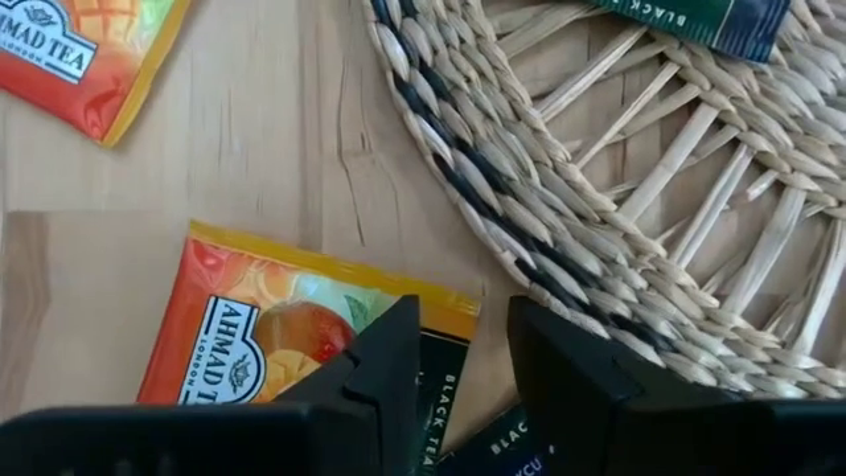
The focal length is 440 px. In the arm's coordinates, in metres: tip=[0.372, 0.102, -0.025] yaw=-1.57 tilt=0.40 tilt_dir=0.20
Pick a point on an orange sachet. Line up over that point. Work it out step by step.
Orange sachet: at (265, 336)
Going straight down, the gripper lands at: (473, 315)
Offset right in the picture: about -0.044 m
Offset up in the picture: about -0.002 m
Picture right, in the arm's axes = (cos(yaw), sin(yaw)) = (cos(-1.57), sin(-1.57)) = (0.001, -1.000)
Picture up, in the arm's axes = (-sin(yaw), cos(yaw)) = (1.000, 0.001)
Move = offset right * picture right + offset up * picture up = -0.044 * (0.001, -1.000) + (-0.002) * (1.000, 0.001) = (-0.002, 0.044) m
Target = tip + move = (0.372, 0.102) + (-0.002, 0.044) = (0.370, 0.146) m
Distance to move = sqrt((-0.002)^2 + 0.044^2) = 0.044 m
Lined up to begin with (within 0.02 m)? 0.044 >= 0.02, so no
